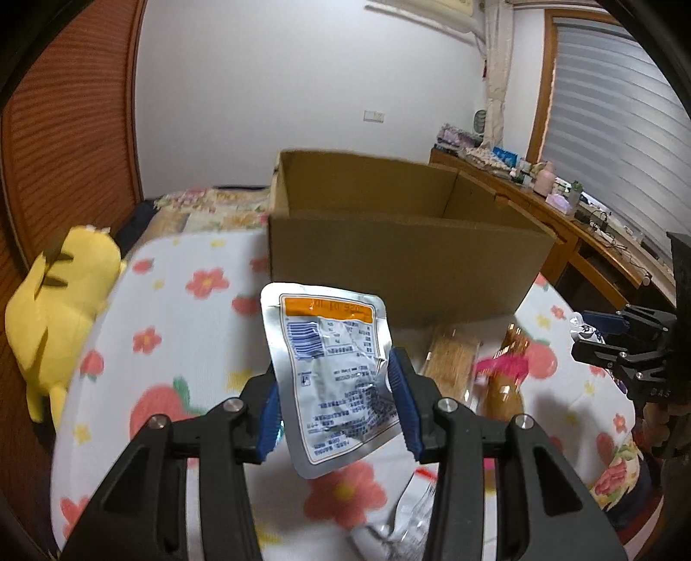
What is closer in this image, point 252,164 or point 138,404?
point 138,404

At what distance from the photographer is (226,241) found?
35.6cm

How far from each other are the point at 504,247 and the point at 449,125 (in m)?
2.256

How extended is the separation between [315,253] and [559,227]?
4.783 ft

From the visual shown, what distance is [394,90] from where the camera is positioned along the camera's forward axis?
5.469 feet

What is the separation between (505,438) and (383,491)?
120mm

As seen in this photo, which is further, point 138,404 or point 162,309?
point 162,309

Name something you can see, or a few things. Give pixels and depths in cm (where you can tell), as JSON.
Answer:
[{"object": "orange label strip", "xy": [330, 308], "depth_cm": 11.5}, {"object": "wooden desk", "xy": [561, 215], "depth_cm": 102.3}, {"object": "yellow plush toy", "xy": [56, 314]}, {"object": "open cardboard box", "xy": [388, 276], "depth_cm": 21.0}]

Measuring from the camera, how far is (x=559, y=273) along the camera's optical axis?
3.484ft

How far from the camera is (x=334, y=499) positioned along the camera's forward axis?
132 millimetres

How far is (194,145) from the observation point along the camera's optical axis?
5.150 feet

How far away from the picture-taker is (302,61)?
4.543 ft

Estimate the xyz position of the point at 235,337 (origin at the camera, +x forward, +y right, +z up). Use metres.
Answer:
(0.230, -0.100, -0.047)

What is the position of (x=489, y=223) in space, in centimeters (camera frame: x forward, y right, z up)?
(34.1, 21.6, 9.3)

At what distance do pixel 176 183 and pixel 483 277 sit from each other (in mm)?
2231

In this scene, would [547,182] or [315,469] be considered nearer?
[315,469]

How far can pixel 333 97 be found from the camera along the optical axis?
1628 mm

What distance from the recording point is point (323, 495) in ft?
0.439
